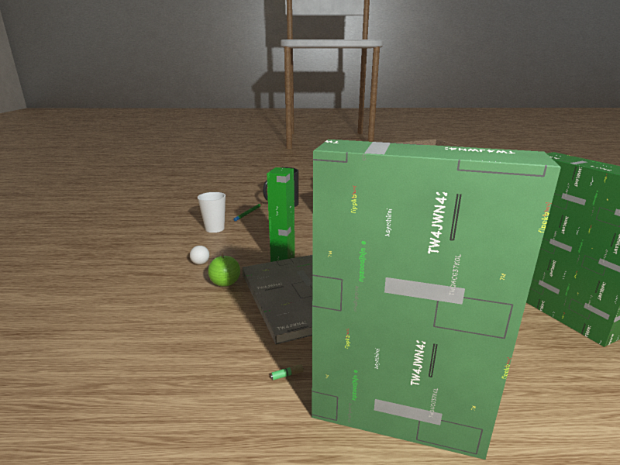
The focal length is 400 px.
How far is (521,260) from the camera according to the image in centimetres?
34.5

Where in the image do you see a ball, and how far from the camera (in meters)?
[199, 255], 0.827 meters

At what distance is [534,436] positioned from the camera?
46.9cm

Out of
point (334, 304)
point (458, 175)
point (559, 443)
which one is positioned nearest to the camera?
point (458, 175)

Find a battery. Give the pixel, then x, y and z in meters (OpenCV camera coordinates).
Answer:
(287, 372), at (-0.031, 0.191, 0.551)

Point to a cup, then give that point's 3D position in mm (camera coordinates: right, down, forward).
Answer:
(212, 211), at (-234, -51, 972)

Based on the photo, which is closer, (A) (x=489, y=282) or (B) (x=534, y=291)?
(A) (x=489, y=282)

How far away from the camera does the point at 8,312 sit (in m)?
0.691

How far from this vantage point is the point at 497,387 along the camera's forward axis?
1.316 ft

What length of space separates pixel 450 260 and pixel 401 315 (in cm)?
7.6

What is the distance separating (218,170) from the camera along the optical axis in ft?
5.046

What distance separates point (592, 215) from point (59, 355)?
2.653 ft

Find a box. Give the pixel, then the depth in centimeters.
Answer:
(421, 284), 38.1 centimeters

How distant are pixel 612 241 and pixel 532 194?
0.358 m

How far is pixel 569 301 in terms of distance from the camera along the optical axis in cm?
64.8

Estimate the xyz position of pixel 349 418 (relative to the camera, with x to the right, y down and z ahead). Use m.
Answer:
(0.046, 0.218, 0.474)

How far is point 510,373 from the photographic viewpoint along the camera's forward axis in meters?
0.562

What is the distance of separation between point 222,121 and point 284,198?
2.043 m

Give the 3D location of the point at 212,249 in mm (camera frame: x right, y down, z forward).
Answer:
(-220, 39, 913)

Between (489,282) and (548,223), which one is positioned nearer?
(489,282)

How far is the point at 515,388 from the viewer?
1.759 feet
